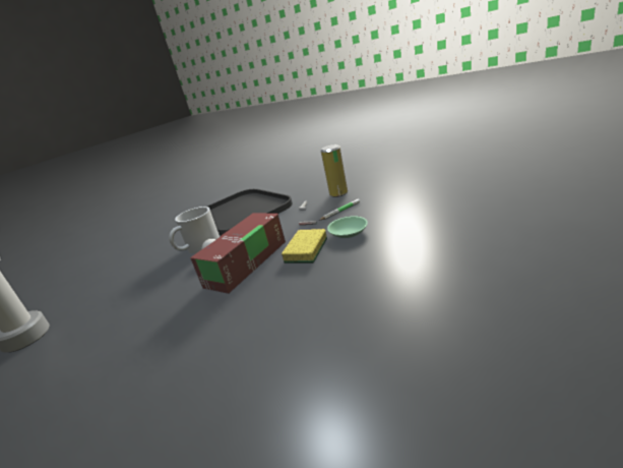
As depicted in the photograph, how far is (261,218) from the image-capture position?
0.779 meters

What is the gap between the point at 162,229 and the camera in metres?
1.060

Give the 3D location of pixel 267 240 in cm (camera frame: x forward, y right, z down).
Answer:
(75.8, -9.2, 1.4)

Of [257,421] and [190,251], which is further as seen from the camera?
[190,251]

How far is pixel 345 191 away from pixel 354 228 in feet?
0.725

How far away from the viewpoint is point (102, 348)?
603 mm

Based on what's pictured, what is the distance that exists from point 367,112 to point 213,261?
67.87 inches

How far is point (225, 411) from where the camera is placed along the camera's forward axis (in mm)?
439

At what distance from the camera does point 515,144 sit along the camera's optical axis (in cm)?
107.1

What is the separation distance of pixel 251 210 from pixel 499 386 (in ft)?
2.565

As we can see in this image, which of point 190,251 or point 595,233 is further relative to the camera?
point 190,251

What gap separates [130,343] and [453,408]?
1.636ft

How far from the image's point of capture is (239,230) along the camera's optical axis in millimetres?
745

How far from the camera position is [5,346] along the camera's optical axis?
638mm

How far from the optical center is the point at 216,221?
1.016 m

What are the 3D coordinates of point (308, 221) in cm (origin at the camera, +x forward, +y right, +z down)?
(87.2, -0.8, -3.1)

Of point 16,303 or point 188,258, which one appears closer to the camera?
point 16,303

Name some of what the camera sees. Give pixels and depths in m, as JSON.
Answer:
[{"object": "sponge", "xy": [305, 246], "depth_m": 0.723}, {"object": "box", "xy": [238, 252], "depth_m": 0.685}, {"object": "can", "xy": [334, 170], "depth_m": 0.957}, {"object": "tray", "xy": [245, 206], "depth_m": 1.081}]
